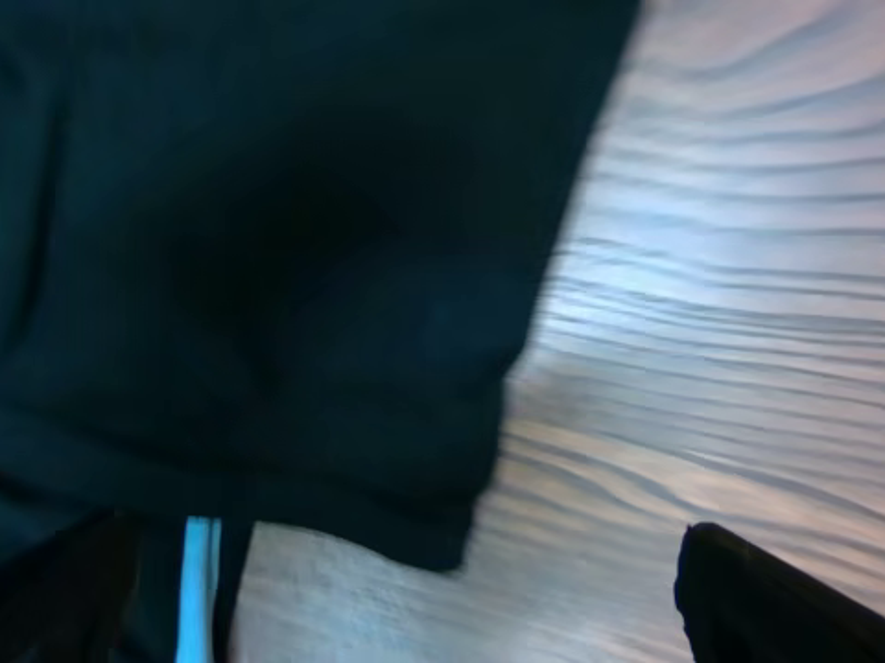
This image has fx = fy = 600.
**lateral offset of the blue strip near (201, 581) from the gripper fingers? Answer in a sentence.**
Compared with the fingertips, the blue strip near (201, 581) sits off to the side by 5.8 centimetres left.

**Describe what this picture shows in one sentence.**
A dark piece of fabric lies on a pale wood-grain surface, with a bright blue strip near the bottom left and dark gripper tips at the lower edges.

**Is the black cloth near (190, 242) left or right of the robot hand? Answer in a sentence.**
To reach the black cloth near (190, 242), the hand has to go left.

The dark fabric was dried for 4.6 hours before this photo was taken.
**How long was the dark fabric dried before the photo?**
4.6 hours

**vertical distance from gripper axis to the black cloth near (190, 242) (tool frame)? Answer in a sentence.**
In the eye-in-hand camera, the up/down gap between the gripper's aim and the black cloth near (190, 242) is 2.2 centimetres up.

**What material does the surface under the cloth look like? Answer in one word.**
Wood

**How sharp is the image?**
Blurry and soft

